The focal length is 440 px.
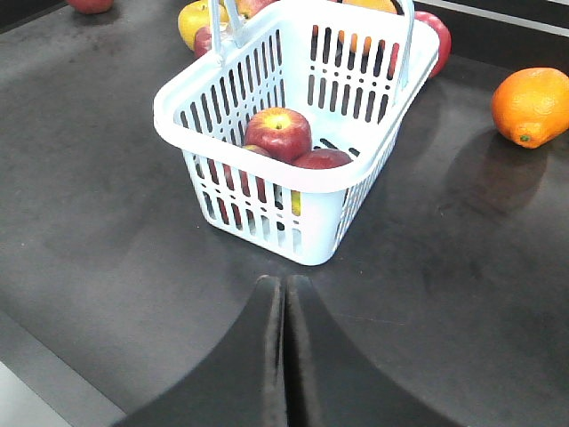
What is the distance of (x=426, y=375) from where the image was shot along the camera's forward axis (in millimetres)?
369

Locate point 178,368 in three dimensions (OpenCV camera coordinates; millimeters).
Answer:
(-93, 134, 372)

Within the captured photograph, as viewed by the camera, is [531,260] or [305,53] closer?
[531,260]

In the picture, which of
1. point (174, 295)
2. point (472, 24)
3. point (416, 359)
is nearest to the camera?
point (416, 359)

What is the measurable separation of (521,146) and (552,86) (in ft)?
0.27

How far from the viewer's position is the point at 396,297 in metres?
0.42

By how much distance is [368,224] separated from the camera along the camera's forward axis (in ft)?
1.55

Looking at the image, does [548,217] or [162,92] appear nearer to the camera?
[162,92]

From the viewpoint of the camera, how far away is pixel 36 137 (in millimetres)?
576

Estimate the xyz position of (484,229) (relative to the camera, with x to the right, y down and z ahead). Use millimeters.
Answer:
(206, 23, 471)

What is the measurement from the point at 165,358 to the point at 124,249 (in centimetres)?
13.2

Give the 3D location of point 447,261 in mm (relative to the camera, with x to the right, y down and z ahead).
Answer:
(158, 53, 444)

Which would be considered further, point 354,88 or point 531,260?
point 354,88

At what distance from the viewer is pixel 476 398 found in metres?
0.36

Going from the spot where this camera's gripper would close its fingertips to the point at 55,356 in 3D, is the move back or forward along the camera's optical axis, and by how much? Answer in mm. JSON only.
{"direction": "forward", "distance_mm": 195}

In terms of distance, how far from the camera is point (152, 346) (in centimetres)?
38.5

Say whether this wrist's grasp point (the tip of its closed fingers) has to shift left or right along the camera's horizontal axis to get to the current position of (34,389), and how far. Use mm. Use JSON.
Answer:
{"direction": "left", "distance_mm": 174}

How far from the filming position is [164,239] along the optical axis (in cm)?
46.3

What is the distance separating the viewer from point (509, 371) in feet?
1.22

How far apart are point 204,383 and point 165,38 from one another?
78.9cm

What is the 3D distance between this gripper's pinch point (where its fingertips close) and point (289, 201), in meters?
0.24

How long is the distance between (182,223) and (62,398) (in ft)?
0.70

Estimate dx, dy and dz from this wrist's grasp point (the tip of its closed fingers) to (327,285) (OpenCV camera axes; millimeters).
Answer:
(37, 44, 303)

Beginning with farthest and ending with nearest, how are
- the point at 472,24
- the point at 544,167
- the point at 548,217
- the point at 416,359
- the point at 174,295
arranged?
1. the point at 472,24
2. the point at 544,167
3. the point at 548,217
4. the point at 174,295
5. the point at 416,359

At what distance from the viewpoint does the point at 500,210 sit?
0.49m

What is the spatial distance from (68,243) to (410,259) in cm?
35.2

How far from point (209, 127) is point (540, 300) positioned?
36.3 cm
